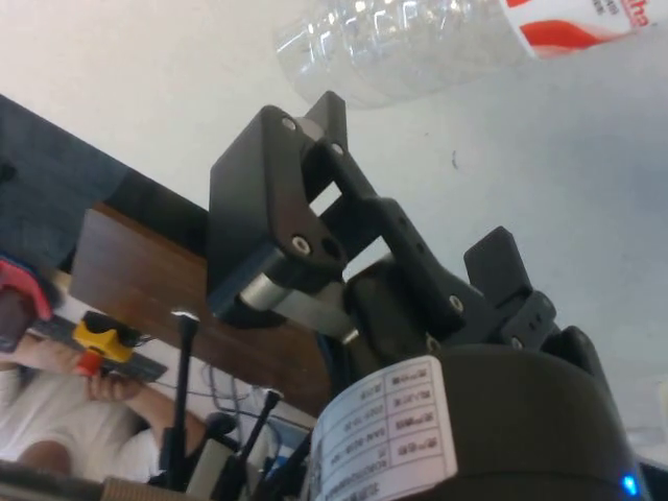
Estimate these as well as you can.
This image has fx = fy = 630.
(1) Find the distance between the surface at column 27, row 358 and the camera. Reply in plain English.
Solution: The range from the camera to the surface at column 27, row 358 is 141.5 centimetres.
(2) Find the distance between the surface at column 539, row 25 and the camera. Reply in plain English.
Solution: The range from the camera to the surface at column 539, row 25 is 21.6 centimetres.
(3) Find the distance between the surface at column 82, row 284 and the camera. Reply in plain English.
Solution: The range from the camera to the surface at column 82, row 284 is 95.8 centimetres.
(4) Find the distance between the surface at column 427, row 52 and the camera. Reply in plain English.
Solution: The range from the camera to the surface at column 427, row 52 is 24.6 centimetres.
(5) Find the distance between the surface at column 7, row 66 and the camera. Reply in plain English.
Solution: The range from the camera to the surface at column 7, row 66 is 46.4 centimetres.
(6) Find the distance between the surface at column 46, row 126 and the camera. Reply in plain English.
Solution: The range from the camera to the surface at column 46, row 126 is 213.0 centimetres.
